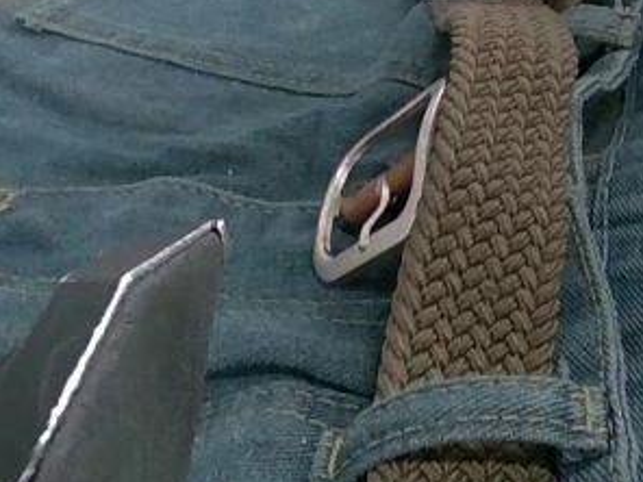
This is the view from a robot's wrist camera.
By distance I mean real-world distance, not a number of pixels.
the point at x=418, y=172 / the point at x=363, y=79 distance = 3.3 inches
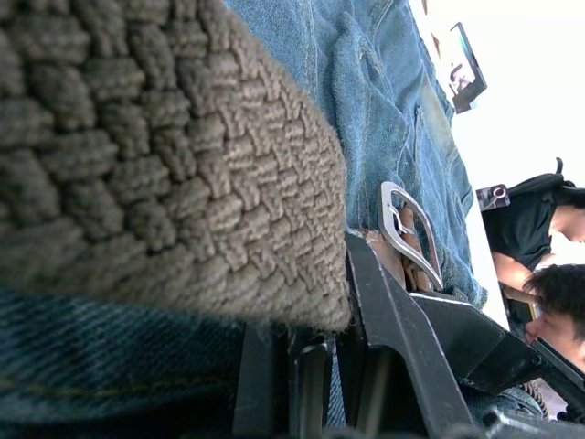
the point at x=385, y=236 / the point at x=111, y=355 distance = 4.4 inches
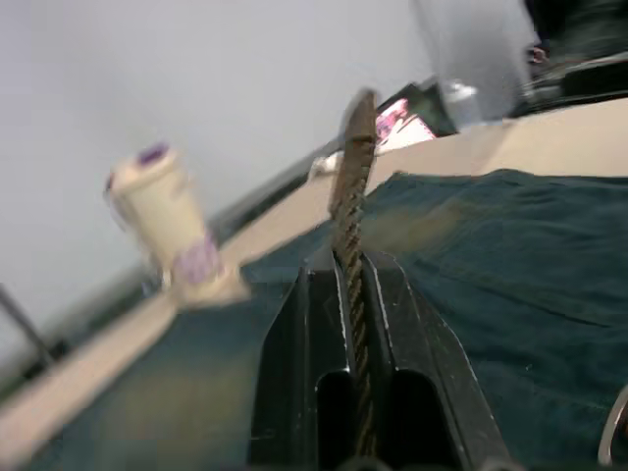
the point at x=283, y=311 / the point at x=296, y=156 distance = 31.3 inches
